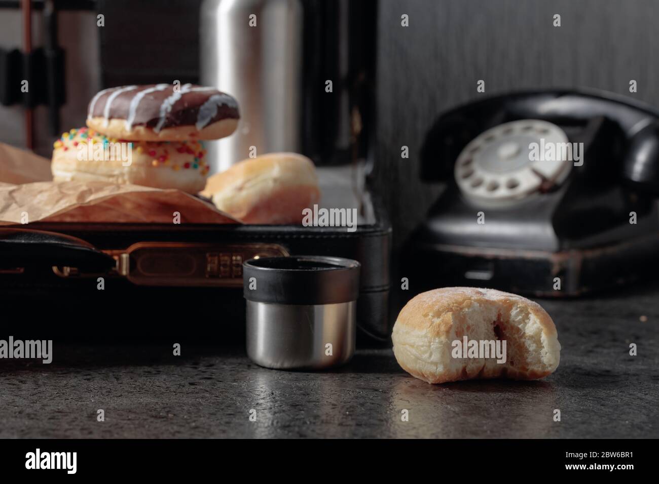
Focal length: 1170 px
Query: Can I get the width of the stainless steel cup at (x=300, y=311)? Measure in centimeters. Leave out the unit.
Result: 7.6
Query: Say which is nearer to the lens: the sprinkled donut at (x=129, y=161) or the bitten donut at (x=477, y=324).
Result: bitten donut
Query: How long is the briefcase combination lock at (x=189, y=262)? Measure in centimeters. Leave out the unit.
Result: 10.0
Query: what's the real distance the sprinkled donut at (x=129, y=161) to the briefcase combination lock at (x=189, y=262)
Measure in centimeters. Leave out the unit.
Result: 8.6
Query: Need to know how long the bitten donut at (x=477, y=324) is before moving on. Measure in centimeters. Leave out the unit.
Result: 8.7
